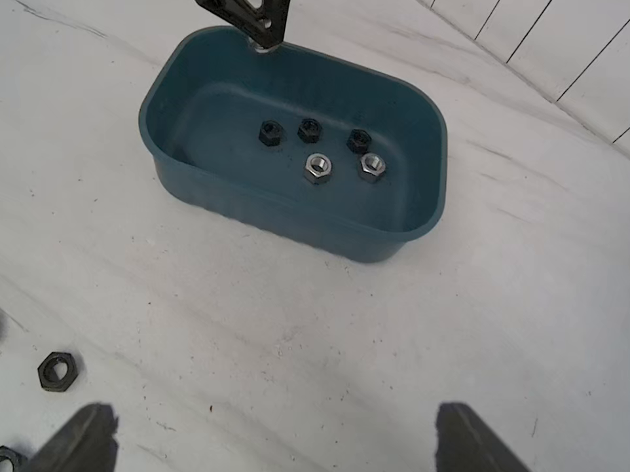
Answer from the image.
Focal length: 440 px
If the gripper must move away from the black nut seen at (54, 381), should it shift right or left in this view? right
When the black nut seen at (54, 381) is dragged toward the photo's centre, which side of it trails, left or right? left
